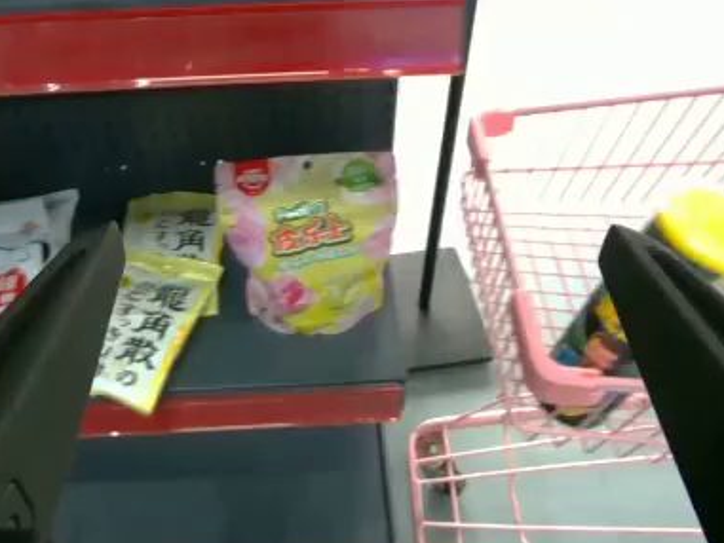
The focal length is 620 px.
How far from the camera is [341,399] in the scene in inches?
25.26

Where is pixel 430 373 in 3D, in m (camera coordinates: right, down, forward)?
(0.130, 0.202, 1.258)

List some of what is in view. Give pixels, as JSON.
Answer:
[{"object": "cart", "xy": [656, 109]}]

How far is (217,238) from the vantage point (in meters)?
0.73

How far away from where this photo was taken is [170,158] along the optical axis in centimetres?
74.9

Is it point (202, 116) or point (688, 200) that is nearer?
point (688, 200)

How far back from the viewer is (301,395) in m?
0.64

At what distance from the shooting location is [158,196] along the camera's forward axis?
77.6 centimetres

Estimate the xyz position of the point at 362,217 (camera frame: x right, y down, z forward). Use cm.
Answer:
(-0.2, -5.1, 58.7)

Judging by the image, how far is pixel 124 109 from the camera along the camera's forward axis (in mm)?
693

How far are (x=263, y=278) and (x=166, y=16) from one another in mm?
334

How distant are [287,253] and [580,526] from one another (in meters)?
0.79

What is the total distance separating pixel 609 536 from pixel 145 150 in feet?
3.12

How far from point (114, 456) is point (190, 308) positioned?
1.491 feet

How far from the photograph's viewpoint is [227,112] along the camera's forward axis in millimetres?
710

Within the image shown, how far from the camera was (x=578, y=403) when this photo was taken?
413 mm

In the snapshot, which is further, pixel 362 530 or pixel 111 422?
pixel 362 530

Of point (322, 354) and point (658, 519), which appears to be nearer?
point (322, 354)
